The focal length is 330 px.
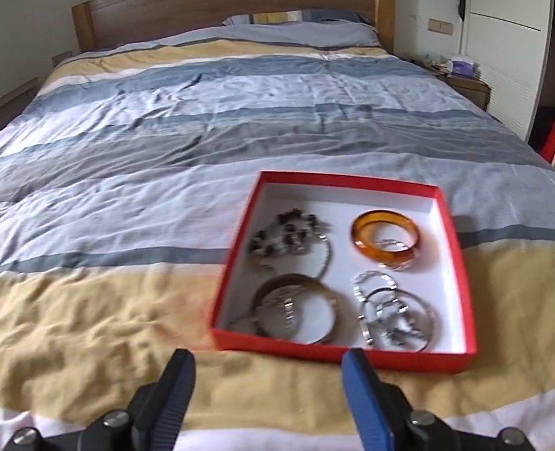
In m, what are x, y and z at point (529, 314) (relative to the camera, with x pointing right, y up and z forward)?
(0.244, -0.075, 0.237)

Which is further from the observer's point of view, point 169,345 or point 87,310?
point 87,310

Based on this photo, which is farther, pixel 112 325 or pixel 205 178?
pixel 205 178

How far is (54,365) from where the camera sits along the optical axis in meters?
0.21

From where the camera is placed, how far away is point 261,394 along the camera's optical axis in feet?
0.69

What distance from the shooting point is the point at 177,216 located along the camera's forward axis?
0.38m

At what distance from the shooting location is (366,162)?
449 millimetres

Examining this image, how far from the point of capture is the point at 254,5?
1.51 metres

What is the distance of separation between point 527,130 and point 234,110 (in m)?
1.40

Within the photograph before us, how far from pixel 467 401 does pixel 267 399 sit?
0.15 metres

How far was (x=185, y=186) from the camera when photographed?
16.93 inches

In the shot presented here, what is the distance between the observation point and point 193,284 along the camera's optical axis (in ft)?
0.96

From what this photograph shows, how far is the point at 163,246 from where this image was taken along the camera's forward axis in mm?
336

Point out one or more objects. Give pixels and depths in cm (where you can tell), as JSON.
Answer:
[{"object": "bed", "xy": [145, 166], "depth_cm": 48.9}, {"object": "red box", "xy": [343, 278], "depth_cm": 29.6}, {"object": "tangled chains", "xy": [397, 316]}]

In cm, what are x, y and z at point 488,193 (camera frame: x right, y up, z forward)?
(29.5, 5.4, 39.1)

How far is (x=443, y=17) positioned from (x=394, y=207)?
1966 mm

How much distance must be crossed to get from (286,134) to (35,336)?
471mm

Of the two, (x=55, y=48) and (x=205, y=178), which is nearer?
(x=205, y=178)
